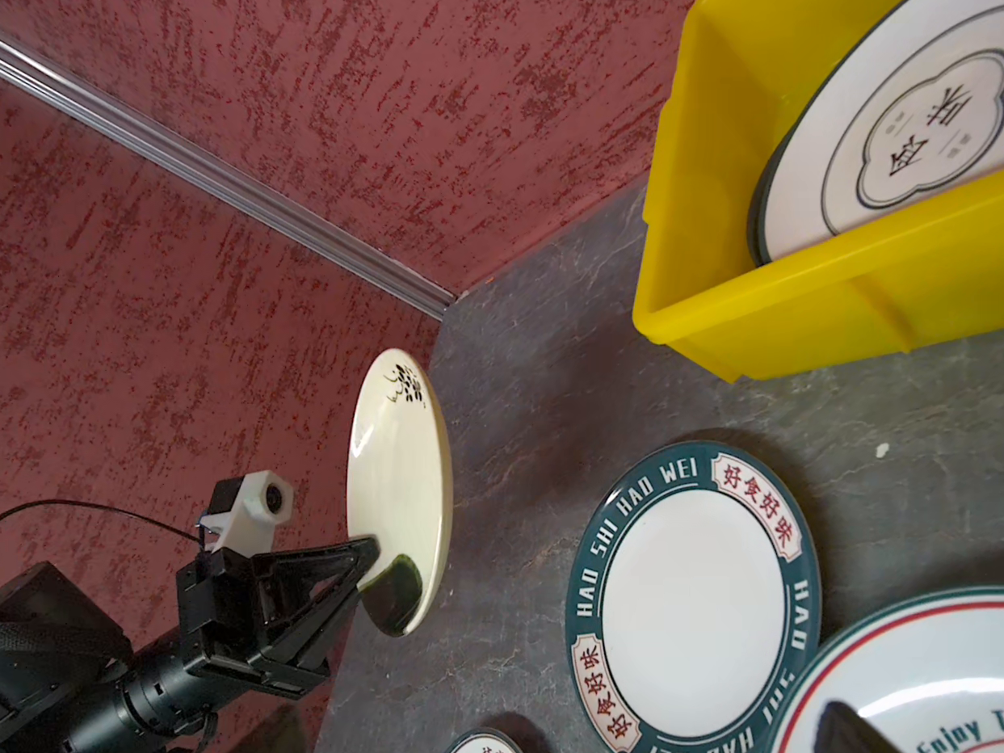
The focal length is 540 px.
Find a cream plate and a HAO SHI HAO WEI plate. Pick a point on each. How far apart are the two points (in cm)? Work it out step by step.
Cream plate: pixel (401, 458), depth ≈ 34.7 cm
HAO SHI HAO WEI plate: pixel (692, 596), depth ≈ 32.4 cm
Offset in the image plane ≈ 19.5 cm
Depth offset = 34.7 − 32.4 = 2.3 cm
Total distance = √(offset in the image plane² + depth offset²) = √(19.5² + 2.3²) = 19.6 cm
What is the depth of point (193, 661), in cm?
29.3
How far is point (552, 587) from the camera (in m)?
0.44
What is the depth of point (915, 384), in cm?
27.1
